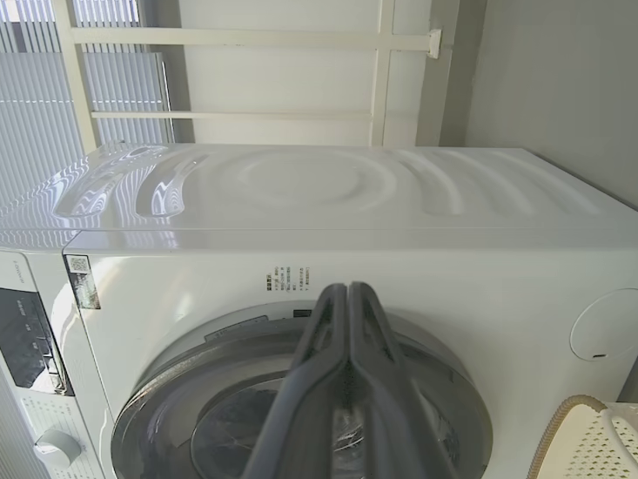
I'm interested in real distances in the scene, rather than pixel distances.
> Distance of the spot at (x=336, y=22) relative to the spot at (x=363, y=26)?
About 6.5 cm
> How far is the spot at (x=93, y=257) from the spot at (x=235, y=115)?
About 71.8 cm
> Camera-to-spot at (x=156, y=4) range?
About 94.2 cm
